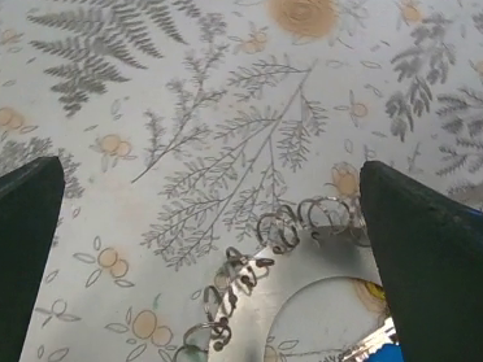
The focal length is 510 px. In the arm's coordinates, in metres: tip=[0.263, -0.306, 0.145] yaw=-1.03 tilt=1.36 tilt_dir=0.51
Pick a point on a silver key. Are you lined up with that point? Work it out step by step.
Silver key: at (361, 352)
Where the gripper would land if lowered straight down: (172, 256)
Gap right in the picture ≈ 0.096 m
Gap up in the picture ≈ -0.044 m
Picture right, in the arm's axes = (cos(yaw), sin(yaw)) = (cos(-1.03), sin(-1.03)) = (0.515, -0.857)
Picture up, in the arm's axes = (-sin(yaw), cos(yaw)) = (0.857, 0.515)
Move = gap right · picture right + gap up · picture up = 0.096 · (0.515, -0.857) + (-0.044) · (0.857, 0.515) = (0.012, -0.105) m
Target = tip + move = (0.263, -0.306) + (0.012, -0.105) = (0.275, -0.411) m
Length of the move = √(0.012² + (-0.105)²) = 0.106 m
Lined up (within 0.02 m)? 0.106 ≥ 0.02, so no
